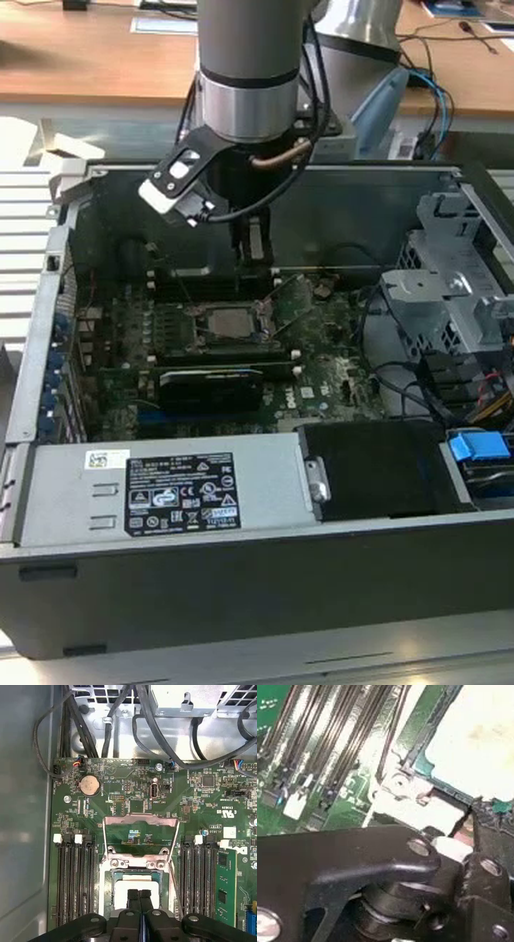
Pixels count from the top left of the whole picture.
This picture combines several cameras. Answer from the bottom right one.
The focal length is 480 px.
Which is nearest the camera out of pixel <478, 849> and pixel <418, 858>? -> pixel <418, 858>
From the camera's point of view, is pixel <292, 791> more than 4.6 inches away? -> yes
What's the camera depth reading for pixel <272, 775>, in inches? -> 8 inches
